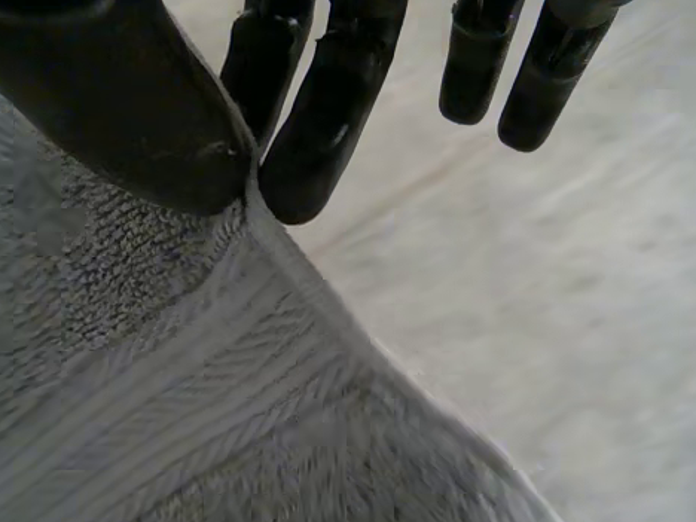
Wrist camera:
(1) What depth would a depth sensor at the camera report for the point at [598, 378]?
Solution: 58 centimetres.
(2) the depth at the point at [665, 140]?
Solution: 71 centimetres.
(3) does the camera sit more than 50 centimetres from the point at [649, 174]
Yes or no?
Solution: Yes.
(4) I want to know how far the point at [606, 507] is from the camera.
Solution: 53 centimetres.
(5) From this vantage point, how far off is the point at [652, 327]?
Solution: 61 centimetres.
